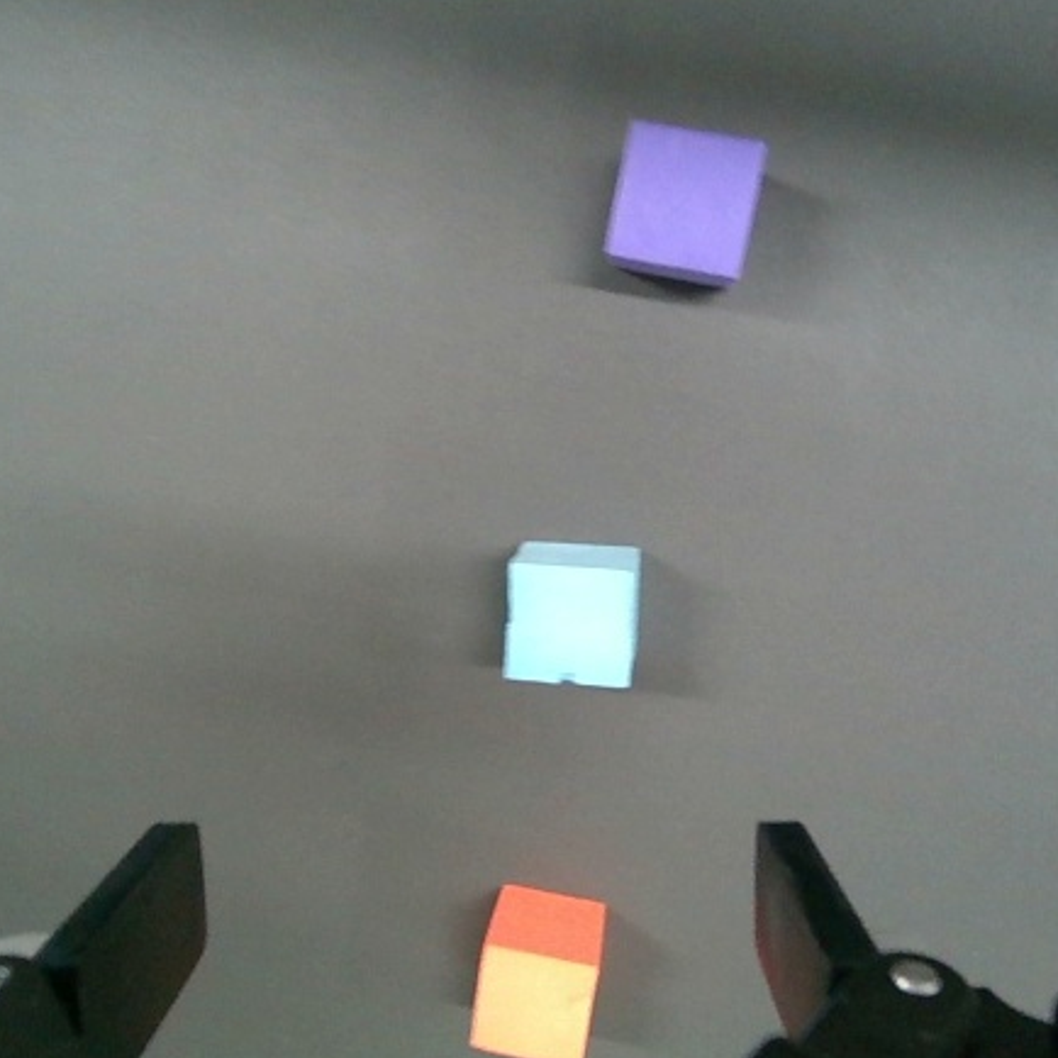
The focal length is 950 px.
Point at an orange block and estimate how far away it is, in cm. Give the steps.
Position in the image: (542, 959)
Opposite edges: (482, 966), (594, 986)
Size in pixels = √((594 - 482)² + (986 - 966)²) = 114 px
True size ≈ 6.0 cm
Depth = focal length · true size / size in pixels = 950 · 6.0 / 114 = 50.0 cm
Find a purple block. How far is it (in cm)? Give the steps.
Position in the image: (688, 188)
Opposite edges: (671, 276), (698, 132)
Size in pixels = √((698 - 671)² + (276 - 132)²) = 147 px
True size ≈ 6.4 cm
Depth = focal length · true size / size in pixels = 950 · 6.4 / 147 = 41.4 cm
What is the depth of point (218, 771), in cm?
56.8
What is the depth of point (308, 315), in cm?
51.7
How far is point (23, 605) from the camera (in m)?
0.569
